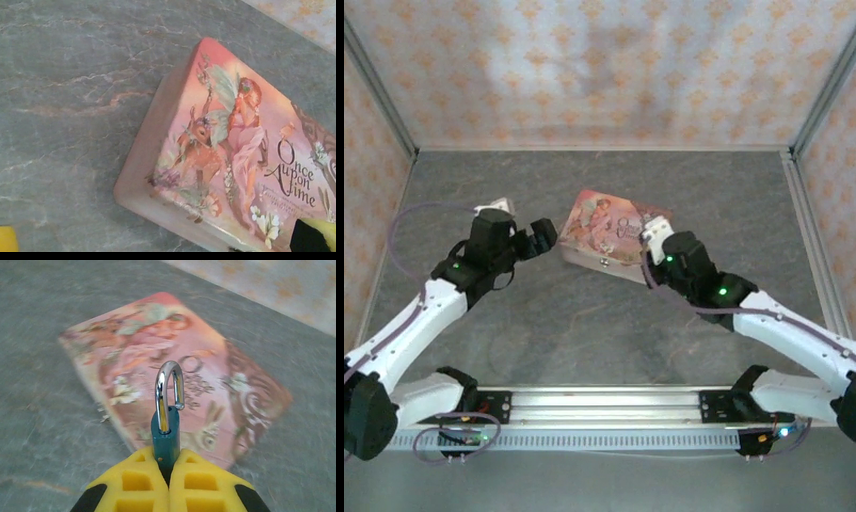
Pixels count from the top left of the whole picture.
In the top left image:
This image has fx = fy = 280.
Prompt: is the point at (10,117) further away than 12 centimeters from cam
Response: yep

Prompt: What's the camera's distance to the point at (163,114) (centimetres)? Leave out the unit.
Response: 25.4

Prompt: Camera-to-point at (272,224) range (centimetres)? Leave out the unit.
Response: 25.2

